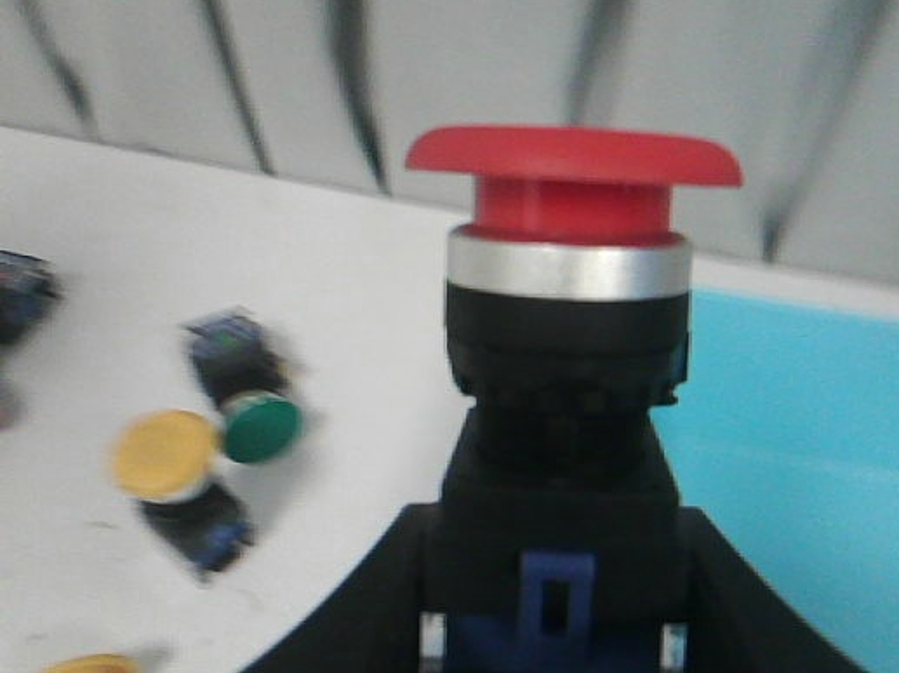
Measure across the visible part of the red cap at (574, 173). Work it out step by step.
Actual size ≈ 1.2 cm
Endpoints: (570, 243), (577, 128)
Size in the image = √((577 - 570)² + (243 - 128)²) = 115 px
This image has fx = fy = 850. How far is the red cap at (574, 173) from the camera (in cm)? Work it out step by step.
Distance from the camera = focal length × actual size / size in the image = 850 × 1.2 / 115 = 8.9 cm
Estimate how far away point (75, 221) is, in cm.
51.3
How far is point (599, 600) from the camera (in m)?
0.088
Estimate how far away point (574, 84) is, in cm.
45.2
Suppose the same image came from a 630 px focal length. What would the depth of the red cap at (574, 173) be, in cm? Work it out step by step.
Distance from the camera = focal length × actual size / size in the image = 630 × 1.2 / 115 = 6.6 cm
